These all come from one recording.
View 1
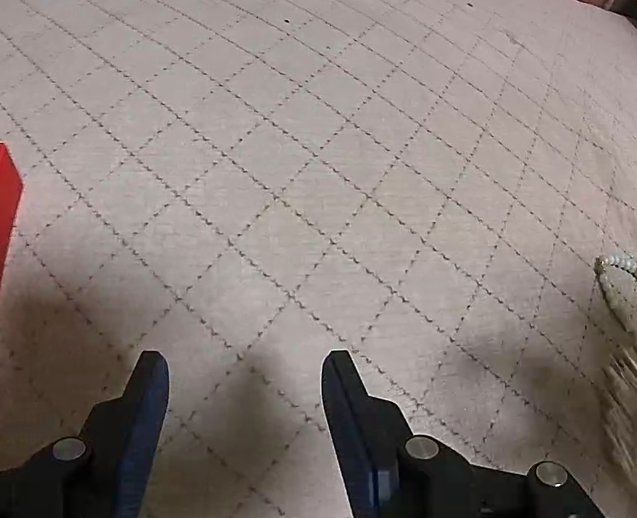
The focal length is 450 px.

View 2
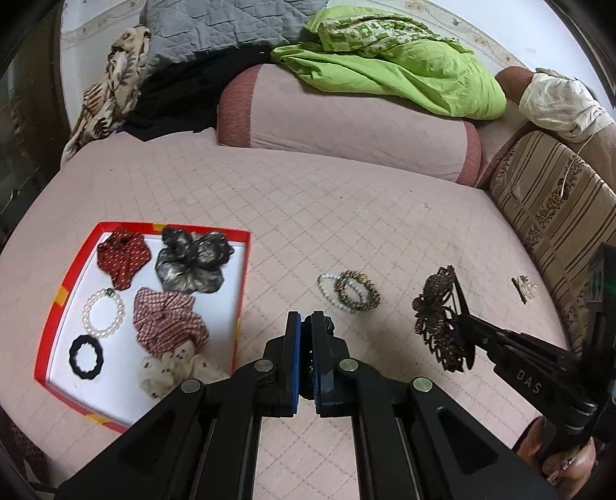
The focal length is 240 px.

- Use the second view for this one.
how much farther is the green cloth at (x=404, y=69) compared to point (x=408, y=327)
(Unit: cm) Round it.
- approx. 14 cm
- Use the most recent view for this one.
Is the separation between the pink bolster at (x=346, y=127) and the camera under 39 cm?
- nope
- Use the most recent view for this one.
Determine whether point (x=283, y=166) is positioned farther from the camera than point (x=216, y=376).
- yep
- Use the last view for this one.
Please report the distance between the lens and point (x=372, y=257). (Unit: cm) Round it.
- approx. 35 cm
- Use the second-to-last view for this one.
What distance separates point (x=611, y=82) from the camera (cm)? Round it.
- approx. 34 cm
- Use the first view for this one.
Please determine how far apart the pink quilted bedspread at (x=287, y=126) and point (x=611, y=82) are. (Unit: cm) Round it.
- approx. 35 cm
